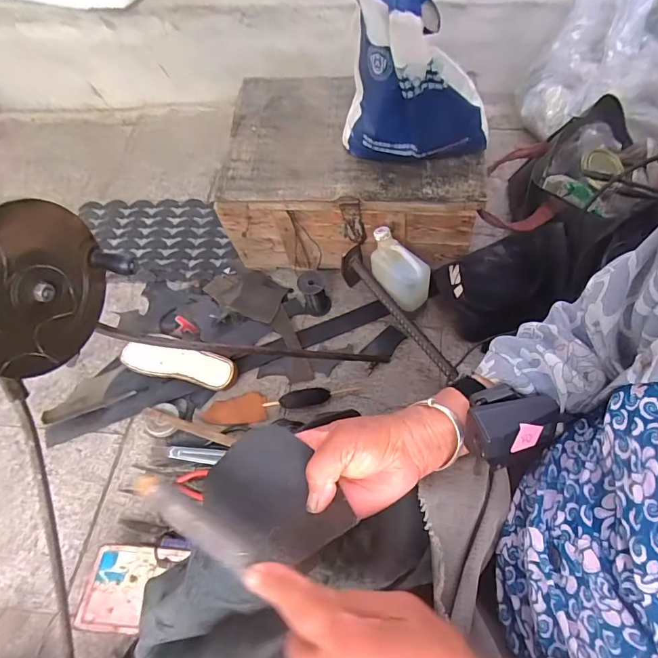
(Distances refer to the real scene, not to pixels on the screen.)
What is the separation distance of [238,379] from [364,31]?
608 millimetres

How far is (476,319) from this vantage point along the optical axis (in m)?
0.778

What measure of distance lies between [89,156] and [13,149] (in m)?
0.218

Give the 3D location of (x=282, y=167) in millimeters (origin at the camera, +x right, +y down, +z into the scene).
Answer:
(-73, -282, 786)

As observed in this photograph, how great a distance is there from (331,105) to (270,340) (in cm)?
46.0

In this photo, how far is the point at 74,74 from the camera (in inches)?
47.97

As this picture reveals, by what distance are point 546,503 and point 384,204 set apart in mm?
573

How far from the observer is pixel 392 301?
792 mm

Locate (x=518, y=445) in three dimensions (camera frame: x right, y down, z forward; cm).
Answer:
(13.4, 8.2, 27.7)

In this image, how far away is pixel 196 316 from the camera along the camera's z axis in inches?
35.84

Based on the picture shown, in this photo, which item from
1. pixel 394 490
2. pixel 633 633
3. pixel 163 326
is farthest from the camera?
pixel 163 326

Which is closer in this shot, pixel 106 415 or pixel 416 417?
pixel 416 417

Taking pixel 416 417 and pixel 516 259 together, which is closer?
pixel 416 417

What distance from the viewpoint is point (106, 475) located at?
80.3 cm

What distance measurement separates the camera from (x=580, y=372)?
0.992ft

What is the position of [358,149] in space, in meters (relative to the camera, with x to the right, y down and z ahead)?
(0.058, -0.309, 0.756)

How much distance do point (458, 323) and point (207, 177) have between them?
693 millimetres

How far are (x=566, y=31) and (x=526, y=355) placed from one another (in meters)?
0.799

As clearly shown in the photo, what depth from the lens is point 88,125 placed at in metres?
1.230

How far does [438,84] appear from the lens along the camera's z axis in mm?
586

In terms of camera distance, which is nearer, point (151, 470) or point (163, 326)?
point (151, 470)

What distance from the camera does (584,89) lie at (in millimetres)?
811

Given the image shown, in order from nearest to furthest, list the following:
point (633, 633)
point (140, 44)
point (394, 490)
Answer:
1. point (633, 633)
2. point (394, 490)
3. point (140, 44)
